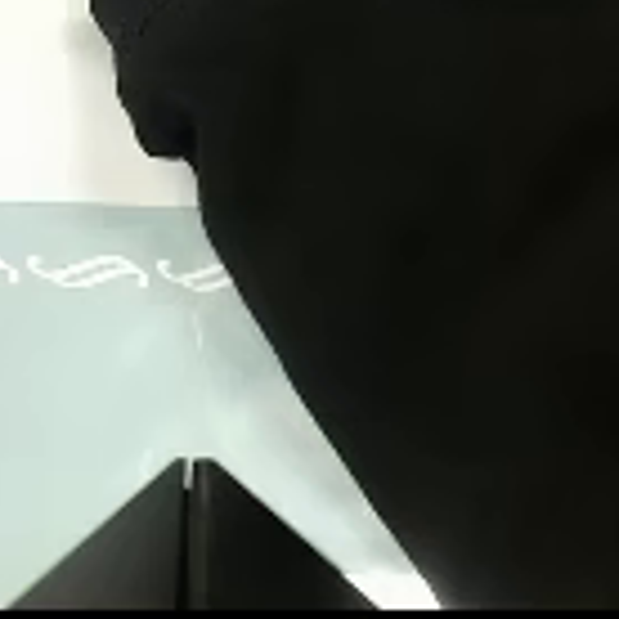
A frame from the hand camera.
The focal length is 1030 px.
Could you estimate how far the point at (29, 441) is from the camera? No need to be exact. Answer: 307mm
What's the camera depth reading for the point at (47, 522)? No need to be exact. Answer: 318mm
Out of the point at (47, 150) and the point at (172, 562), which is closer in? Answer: the point at (172, 562)
